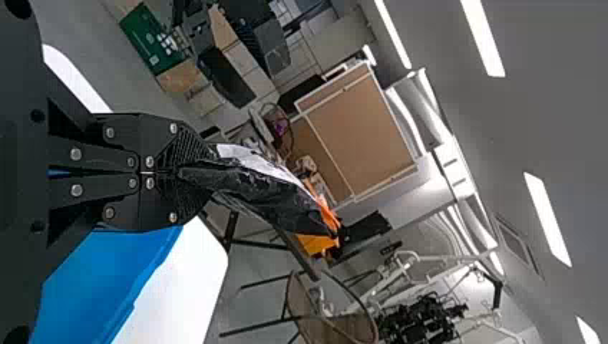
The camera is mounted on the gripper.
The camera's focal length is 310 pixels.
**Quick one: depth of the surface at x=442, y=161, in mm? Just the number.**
4161

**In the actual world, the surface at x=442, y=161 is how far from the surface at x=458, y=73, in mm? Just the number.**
1128

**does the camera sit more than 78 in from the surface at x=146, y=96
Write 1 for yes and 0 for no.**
1

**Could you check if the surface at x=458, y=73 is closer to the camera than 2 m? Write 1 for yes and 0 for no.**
0

